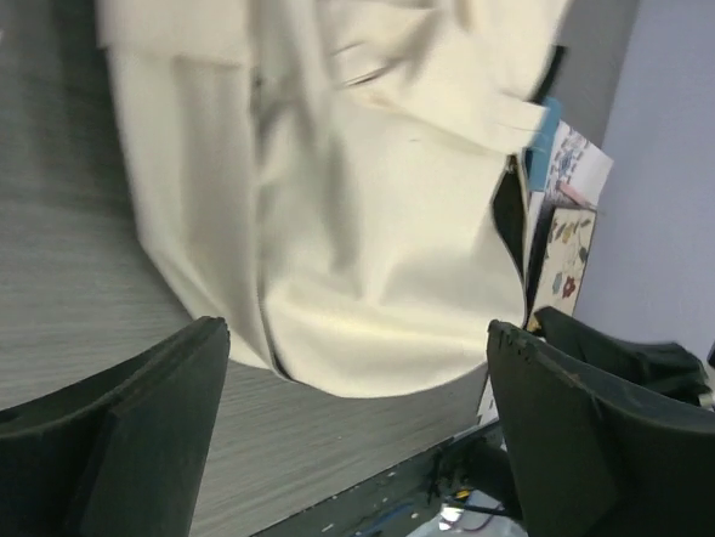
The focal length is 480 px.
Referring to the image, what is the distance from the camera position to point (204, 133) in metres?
0.201

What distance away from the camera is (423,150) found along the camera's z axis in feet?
0.809

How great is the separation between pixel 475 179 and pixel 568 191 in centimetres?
43.3

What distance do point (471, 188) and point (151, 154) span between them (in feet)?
0.676

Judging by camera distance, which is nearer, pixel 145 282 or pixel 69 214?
pixel 69 214

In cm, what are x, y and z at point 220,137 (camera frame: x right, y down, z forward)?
(-5.8, -5.5, 20.2)

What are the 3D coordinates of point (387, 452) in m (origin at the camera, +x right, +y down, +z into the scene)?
(0.031, 0.185, 0.478)

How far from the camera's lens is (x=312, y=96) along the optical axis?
0.659 feet

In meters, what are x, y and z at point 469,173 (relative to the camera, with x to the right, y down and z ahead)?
(0.073, -0.062, 0.309)

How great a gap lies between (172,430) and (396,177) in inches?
6.40

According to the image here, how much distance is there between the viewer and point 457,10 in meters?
0.241

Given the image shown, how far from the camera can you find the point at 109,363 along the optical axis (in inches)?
9.50

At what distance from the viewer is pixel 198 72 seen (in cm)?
19.2

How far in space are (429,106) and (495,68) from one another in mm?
88

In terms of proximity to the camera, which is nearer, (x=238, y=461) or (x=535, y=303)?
(x=238, y=461)

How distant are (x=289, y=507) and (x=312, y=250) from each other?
255 mm

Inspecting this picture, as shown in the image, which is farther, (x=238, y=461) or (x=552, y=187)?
(x=552, y=187)

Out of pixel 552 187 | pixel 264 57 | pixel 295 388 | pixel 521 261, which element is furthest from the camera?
pixel 552 187

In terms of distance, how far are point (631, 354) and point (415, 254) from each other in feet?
0.709

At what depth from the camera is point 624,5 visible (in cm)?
70.3

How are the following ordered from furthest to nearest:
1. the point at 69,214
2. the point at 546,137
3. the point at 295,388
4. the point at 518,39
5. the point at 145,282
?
the point at 546,137 → the point at 295,388 → the point at 518,39 → the point at 145,282 → the point at 69,214

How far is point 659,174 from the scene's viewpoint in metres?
0.753

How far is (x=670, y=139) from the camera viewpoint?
74.5 centimetres
